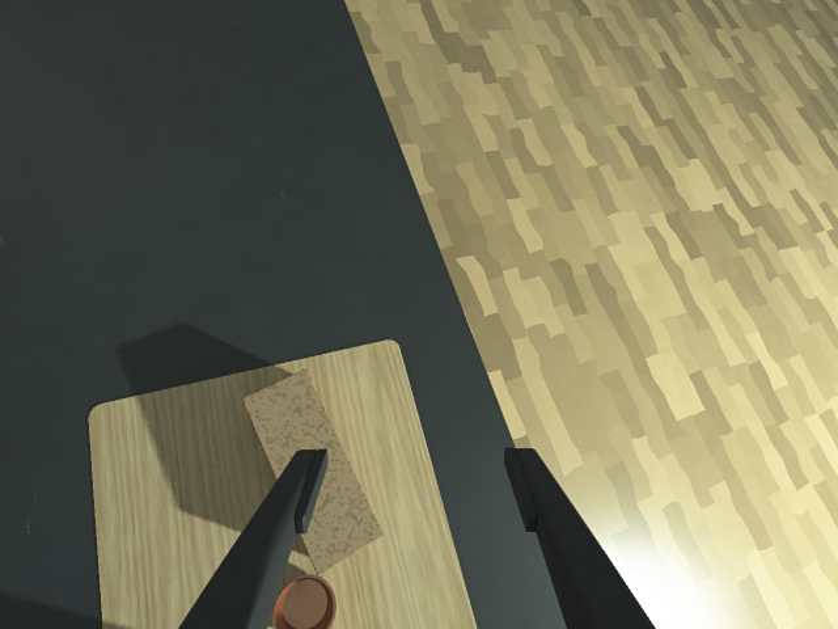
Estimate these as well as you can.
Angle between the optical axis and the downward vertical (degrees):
23 degrees
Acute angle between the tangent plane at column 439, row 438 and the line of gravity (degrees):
90 degrees
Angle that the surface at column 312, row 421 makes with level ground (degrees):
0 degrees
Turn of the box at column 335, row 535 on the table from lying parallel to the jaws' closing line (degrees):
62 degrees
